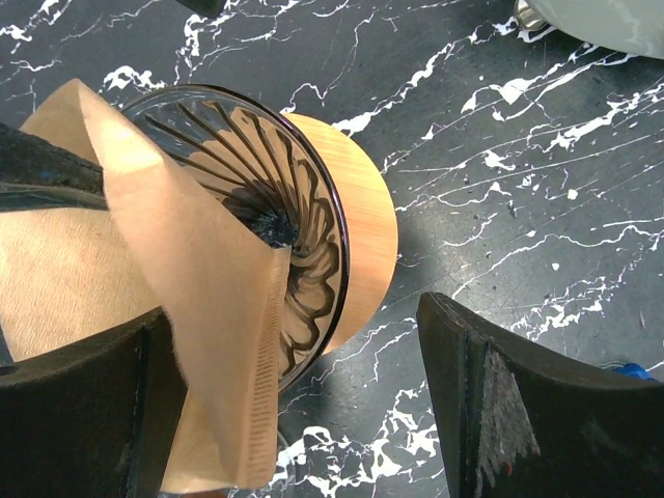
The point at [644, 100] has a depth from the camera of 25.9 cm.
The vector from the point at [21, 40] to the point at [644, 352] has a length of 53.0 cm.
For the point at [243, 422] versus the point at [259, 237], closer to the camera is the point at [243, 422].
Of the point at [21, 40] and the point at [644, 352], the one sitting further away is the point at [21, 40].
